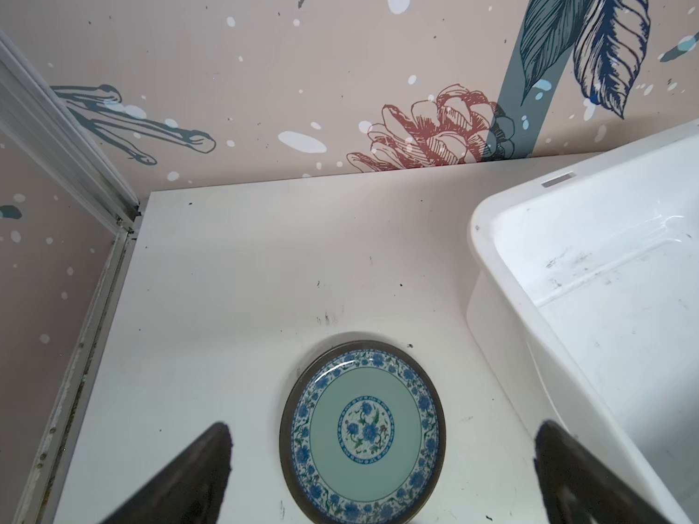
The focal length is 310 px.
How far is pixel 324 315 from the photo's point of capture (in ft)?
1.202

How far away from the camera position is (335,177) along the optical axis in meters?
0.475

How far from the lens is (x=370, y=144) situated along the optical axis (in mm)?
459

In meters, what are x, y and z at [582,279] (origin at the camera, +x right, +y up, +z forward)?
(0.289, -0.020, 0.359)

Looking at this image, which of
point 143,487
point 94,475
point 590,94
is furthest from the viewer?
point 590,94

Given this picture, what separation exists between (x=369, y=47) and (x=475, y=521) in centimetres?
45.9

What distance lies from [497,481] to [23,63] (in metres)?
0.593

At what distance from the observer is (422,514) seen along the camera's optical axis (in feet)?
0.881

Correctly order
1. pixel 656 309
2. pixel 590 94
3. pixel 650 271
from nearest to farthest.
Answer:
1. pixel 656 309
2. pixel 650 271
3. pixel 590 94

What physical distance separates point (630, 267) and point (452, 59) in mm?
334

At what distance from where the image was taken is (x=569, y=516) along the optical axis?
0.076 meters

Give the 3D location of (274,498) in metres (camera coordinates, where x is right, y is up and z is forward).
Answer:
(-0.063, -0.193, 0.285)

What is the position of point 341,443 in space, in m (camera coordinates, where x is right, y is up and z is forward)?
(-0.006, -0.158, 0.298)

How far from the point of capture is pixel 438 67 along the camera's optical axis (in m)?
0.382

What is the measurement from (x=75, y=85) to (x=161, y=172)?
11.9 centimetres

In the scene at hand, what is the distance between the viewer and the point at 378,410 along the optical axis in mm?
308

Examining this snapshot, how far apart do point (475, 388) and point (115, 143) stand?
1.671 feet

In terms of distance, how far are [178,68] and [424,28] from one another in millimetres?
278

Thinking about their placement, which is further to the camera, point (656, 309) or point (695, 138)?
point (656, 309)

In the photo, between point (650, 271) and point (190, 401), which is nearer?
point (190, 401)

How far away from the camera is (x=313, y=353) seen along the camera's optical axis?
345mm

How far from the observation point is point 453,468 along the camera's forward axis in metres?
0.281

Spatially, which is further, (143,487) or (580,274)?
(580,274)
